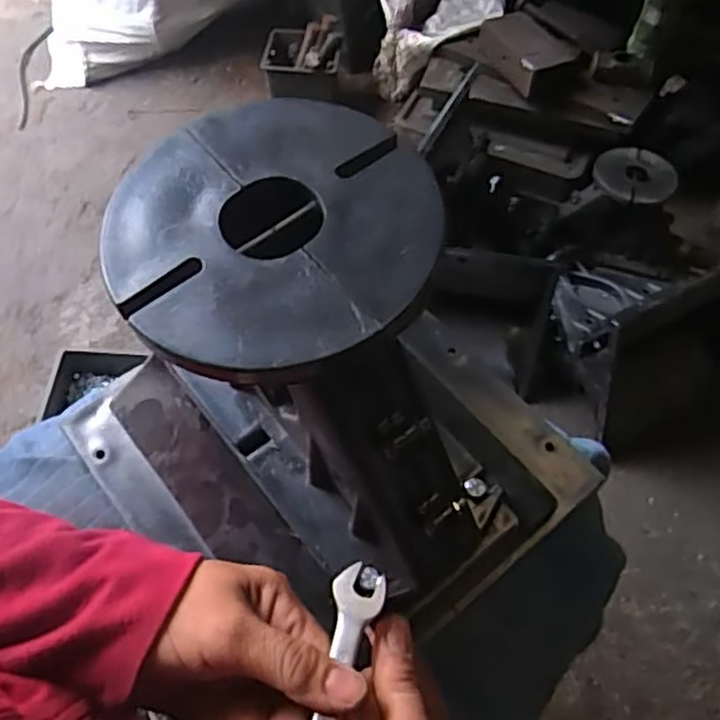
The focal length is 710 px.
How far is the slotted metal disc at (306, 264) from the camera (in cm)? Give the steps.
Edge pixels: (100, 241), (443, 241)
Actual span: about 11.9 cm
Span in pixels = 443 - 100 = 343 px
Distance from the camera = focal length * actual span / span in pixels = 710 * 11.9 / 343 = 24.6 cm
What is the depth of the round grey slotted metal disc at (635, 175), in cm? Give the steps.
Edge pixels: (592, 170), (678, 181)
Actual span: about 12.9 cm
Span in pixels = sqrt((678 - 592)^2 + (181 - 170)^2) = 87 px
Distance from the camera = focal length * actual span / span in pixels = 710 * 12.9 / 87 = 105.3 cm
